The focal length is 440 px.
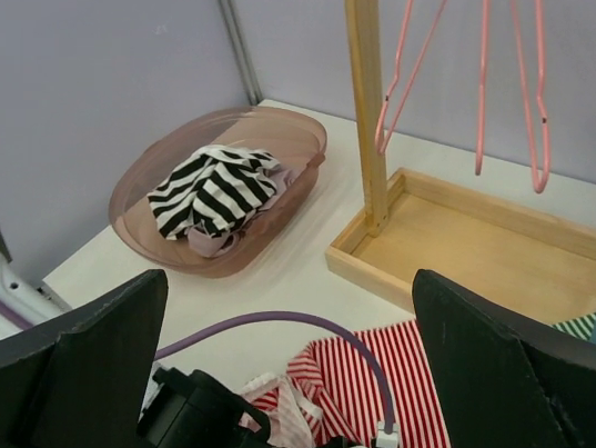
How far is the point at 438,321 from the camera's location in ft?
0.407

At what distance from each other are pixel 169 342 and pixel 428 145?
644 mm

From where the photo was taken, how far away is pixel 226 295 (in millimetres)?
749

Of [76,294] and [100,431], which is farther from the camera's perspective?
[76,294]

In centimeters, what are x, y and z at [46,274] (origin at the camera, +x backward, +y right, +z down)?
(-91.9, -54.0, 10.7)

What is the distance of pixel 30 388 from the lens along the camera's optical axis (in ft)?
0.236

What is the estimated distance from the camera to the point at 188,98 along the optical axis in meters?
1.043

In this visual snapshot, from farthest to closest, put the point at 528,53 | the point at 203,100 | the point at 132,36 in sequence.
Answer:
1. the point at 203,100
2. the point at 132,36
3. the point at 528,53

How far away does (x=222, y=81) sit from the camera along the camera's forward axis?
43.64 inches

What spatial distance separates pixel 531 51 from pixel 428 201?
29.0cm

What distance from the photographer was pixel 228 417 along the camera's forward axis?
36.4 cm

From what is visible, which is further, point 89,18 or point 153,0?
point 153,0

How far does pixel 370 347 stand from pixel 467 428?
545 mm

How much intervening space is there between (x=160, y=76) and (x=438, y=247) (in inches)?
27.46

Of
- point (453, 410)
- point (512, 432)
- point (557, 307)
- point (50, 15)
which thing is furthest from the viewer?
point (50, 15)

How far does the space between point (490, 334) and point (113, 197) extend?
32.27 inches

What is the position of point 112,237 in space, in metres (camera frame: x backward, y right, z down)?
(-0.913, -0.392, 0.028)

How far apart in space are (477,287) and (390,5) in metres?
0.517

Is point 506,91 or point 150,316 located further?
point 506,91

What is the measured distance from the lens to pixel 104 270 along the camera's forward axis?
0.852 metres

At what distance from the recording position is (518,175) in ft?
2.666

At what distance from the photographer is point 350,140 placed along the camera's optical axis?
985 mm

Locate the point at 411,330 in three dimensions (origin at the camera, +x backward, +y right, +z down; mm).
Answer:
(-630, 163, 154)
